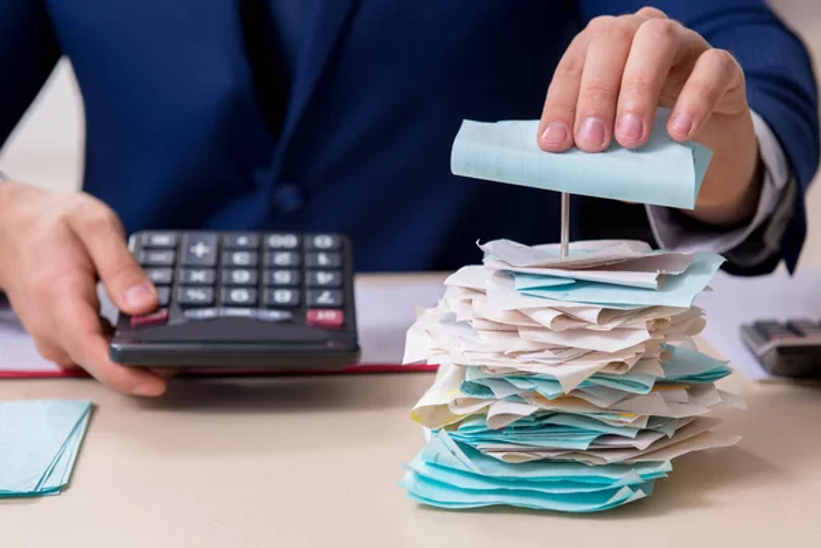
Prompt: Please check if the stack of papers at x=564, y=377's width goes beyond 8.2 cm. (yes/no)
Response: Yes.

Prompt: Which of the black calculator at x=244, y=303 or the stack of papers at x=564, y=377 is the shorter distance from the camera?
Response: The stack of papers.

Prompt: Give an estimate of the distance between the black calculator at x=244, y=303 and the stack of papers at x=564, y=377. Report lengths in centimeters.
Response: 23.6 cm.

